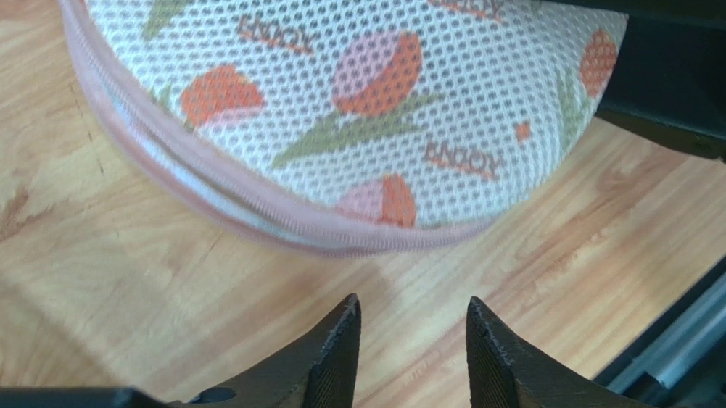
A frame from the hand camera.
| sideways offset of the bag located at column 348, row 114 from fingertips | 0.7 in to the left |
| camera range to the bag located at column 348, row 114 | 4.9 in |
